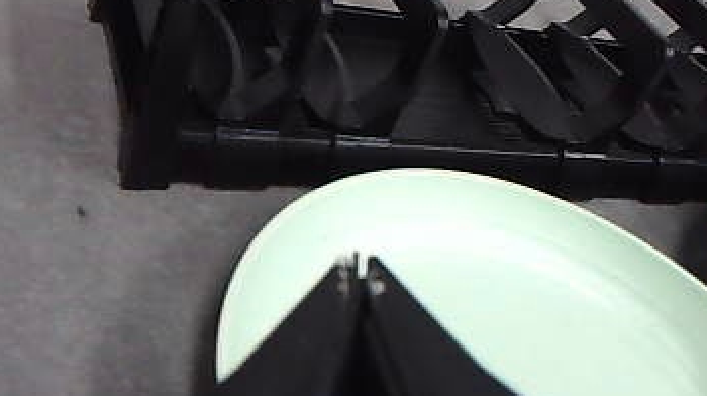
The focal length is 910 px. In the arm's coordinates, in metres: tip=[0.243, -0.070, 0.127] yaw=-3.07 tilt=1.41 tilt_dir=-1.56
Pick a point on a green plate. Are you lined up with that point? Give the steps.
Green plate: pixel (546, 324)
Going straight down, the gripper lands: below the picture
Gap right in the picture ≈ 0.108 m
Gap up in the picture ≈ 0.139 m
Picture right, in the arm's axes = (cos(yaw), sin(yaw)) = (cos(-3.07), sin(-3.07)) = (-0.997, -0.072)
Picture up, in the arm's axes = (-sin(yaw), cos(yaw)) = (0.072, -0.997)
Move = gap right × picture right + gap up × picture up = 0.108 × (-0.997, -0.072) + 0.139 × (0.072, -0.997) = (-0.098, -0.146) m
Goal = tip + move = (0.243, -0.070) + (-0.098, -0.146) = (0.145, -0.216) m
Distance to move = √((-0.098)² + (-0.146)²) = 0.176 m
Lined up (within 0.02 m)? 0.176 ≥ 0.02, so no
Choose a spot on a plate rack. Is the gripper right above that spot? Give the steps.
Plate rack: pixel (506, 71)
Going straight down, the gripper lands: below the picture
Gap right in the picture ≈ 0.103 m
Gap up in the picture ≈ 0.279 m
Picture right, in the arm's axes = (cos(yaw), sin(yaw)) = (cos(-3.07), sin(-3.07)) = (-0.997, -0.072)
Picture up, in the arm's axes = (-sin(yaw), cos(yaw)) = (0.072, -0.997)
Move = gap right × picture right + gap up × picture up = 0.103 × (-0.997, -0.072) + 0.279 × (0.072, -0.997) = (-0.083, -0.286) m
Goal = tip + move = (0.243, -0.070) + (-0.083, -0.286) = (0.160, -0.356) m
Distance to move = √((-0.083)² + (-0.286)²) = 0.298 m
Lined up (within 0.02 m)? 0.298 ≥ 0.02, so no
